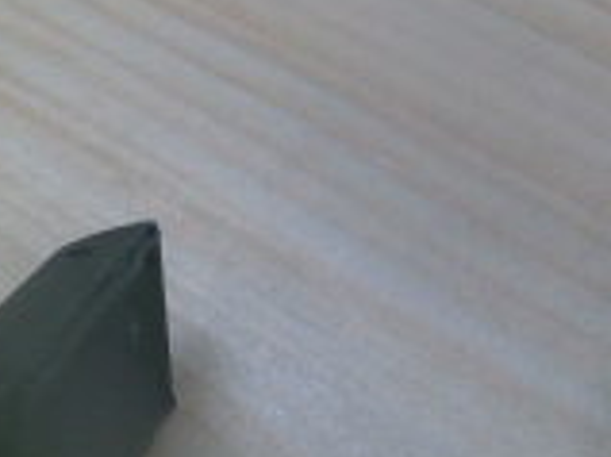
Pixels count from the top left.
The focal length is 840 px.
| distance from the spot at (536, 147) to the spot at (197, 301) (centimeters) | 5.3 |
| distance camera to the spot at (290, 159) (centimeters) | 12.2 |
| farthest of the spot at (270, 78) and the spot at (478, 339) | spot at (270, 78) |
| depth reading for the spot at (197, 301) (centimeters) | 11.2 |
| the spot at (536, 147) distance from lens (centimeters) | 12.0 |
| the spot at (232, 251) camera distance (centimeters) | 11.5 |
